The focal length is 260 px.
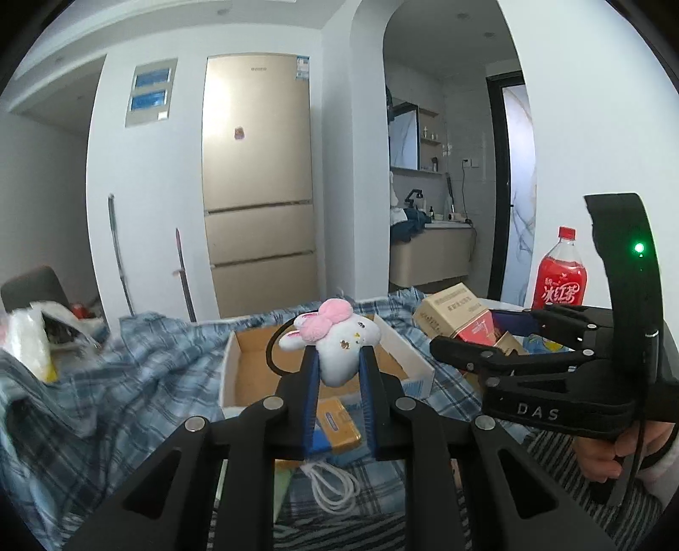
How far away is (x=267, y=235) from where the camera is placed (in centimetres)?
116.3

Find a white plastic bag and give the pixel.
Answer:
(25, 339)

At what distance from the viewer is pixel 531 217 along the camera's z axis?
4.942ft

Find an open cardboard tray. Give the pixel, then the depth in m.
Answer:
(238,368), 0.348 m

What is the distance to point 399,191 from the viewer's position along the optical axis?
1.96 m

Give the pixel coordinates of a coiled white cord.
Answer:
[335, 487]

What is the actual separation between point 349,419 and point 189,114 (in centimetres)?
182.0

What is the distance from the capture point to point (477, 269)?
2.03 meters

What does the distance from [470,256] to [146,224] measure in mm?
2320

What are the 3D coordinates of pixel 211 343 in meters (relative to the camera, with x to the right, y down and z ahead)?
(-0.217, 0.098, 0.398)

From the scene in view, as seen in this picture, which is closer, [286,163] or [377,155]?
[286,163]

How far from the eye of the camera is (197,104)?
1176 mm

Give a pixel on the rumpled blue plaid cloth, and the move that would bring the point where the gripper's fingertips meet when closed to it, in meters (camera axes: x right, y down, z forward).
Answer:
[140,381], offset (-0.284, 0.102, 0.143)

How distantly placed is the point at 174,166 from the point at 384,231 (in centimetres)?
138.0

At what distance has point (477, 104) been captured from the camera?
1590mm

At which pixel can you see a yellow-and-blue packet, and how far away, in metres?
[339,424], 0.209 metres

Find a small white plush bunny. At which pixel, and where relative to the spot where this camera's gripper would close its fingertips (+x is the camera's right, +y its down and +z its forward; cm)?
[339,343], offset (0.0, -0.8, -1.3)

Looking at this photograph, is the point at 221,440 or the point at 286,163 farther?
the point at 286,163

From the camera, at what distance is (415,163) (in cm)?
196.5

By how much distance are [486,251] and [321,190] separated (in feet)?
4.65

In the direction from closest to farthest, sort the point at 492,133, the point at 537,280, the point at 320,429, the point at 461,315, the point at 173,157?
the point at 461,315 < the point at 320,429 < the point at 537,280 < the point at 173,157 < the point at 492,133

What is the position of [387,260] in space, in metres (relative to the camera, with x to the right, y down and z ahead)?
(0.293, -0.160, 1.573)

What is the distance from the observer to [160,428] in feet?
0.69
